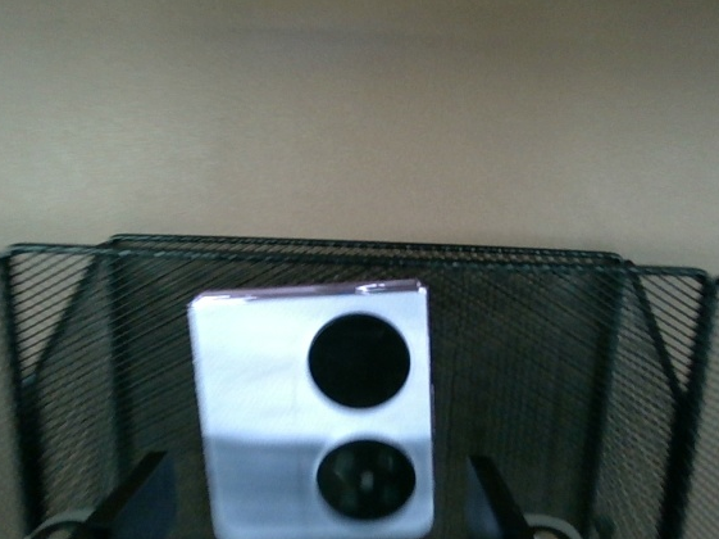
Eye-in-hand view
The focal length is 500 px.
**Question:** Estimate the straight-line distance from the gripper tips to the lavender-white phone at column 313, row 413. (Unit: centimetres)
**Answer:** 2.1

